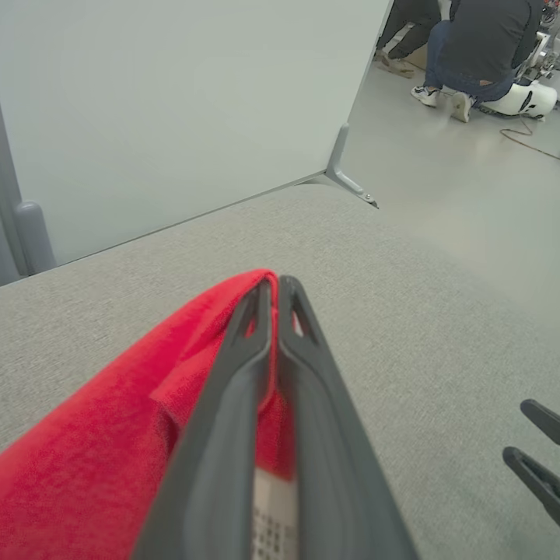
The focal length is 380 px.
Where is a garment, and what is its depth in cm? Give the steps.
Position in the image: (489, 45)
Endpoints: (451, 28), (534, 44)
Span in the image = √((534 − 451)² + (44 − 28)²) = 85 px
Actual span ≈ 48.5 cm
Distance from the camera = focal length × actual span ÷ span in the image = 380 × 48.5 ÷ 85 = 216.8 cm
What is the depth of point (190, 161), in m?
0.829
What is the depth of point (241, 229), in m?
0.486
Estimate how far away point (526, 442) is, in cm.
34.5
